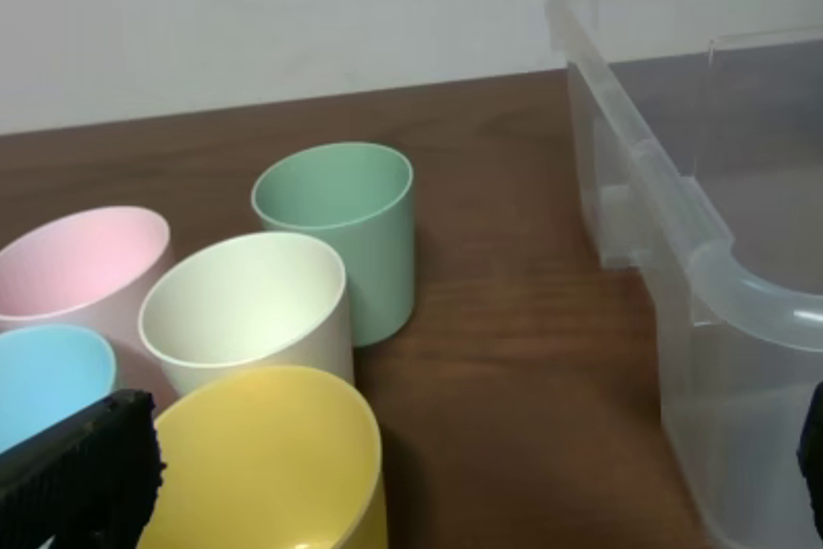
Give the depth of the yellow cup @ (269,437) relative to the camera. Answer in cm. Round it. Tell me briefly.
Close to 23 centimeters.

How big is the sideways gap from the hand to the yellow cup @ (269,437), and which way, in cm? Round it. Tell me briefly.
Best guess: 7 centimeters to the left.

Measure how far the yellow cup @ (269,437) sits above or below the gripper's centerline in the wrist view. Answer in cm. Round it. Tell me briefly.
10 centimeters down.

